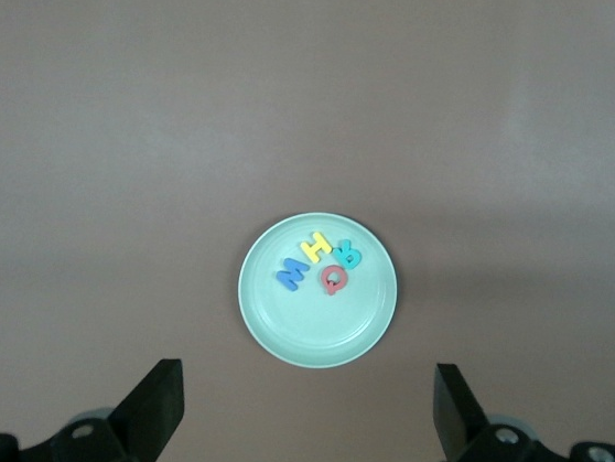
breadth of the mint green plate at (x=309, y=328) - 0.199 metres
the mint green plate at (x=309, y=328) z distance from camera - 0.562 metres
